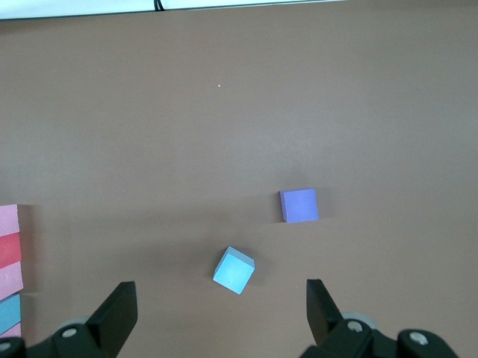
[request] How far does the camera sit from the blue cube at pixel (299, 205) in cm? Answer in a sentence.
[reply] It's about 54.5 cm away.
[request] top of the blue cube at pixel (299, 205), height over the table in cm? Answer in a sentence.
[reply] Its top is 6.0 cm up.
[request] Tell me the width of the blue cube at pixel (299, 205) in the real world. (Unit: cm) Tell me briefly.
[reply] About 6.5 cm, judging by the image.
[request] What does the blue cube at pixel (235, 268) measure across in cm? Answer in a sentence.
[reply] It measures about 6.3 cm.
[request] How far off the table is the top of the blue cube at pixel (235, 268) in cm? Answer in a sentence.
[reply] It reaches 5.8 cm.
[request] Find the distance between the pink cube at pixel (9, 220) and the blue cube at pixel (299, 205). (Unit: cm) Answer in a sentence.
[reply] The distance is about 59.0 cm.
